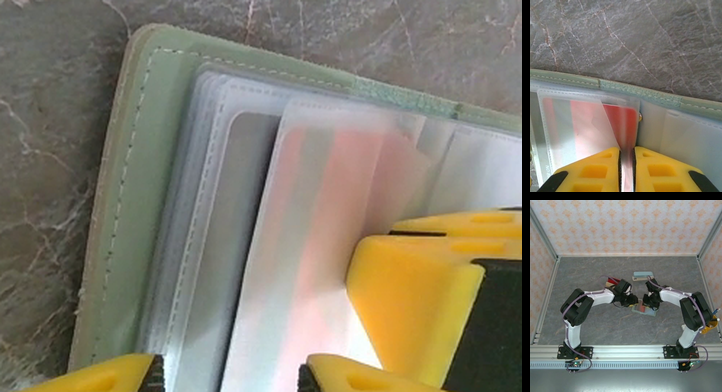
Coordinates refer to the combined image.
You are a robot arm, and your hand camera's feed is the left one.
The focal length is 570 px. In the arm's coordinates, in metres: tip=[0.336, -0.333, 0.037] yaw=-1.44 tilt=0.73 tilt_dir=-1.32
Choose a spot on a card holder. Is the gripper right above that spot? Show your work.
Card holder: pixel (122, 196)
Spot straight below the gripper: (177, 338)
Offset right in the image ~ -0.005 m
Offset up in the image ~ 0.029 m
Image right, in the arm's axes = (cos(yaw), sin(yaw)) = (cos(-1.44), sin(-1.44)) = (0.130, -0.991)
Image up, in the arm's axes = (-sin(yaw), cos(yaw)) = (0.991, 0.130)
Move = offset right * image right + offset up * image up = -0.005 * (0.130, -0.991) + 0.029 * (0.991, 0.130) = (0.028, 0.009) m
Target = tip + move = (0.336, -0.333) + (0.028, 0.009) = (0.364, -0.324) m
Length of the move = sqrt(0.028**2 + 0.009**2) = 0.029 m
Lined up (within 0.02 m)? 0.029 >= 0.02, so no
